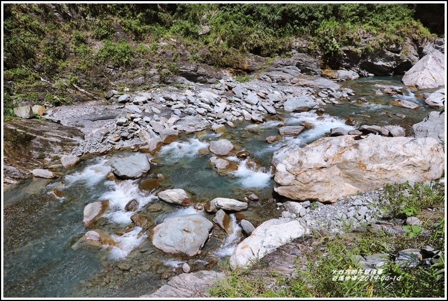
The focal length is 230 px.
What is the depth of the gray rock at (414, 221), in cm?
377.7
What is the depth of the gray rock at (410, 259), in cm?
288.1
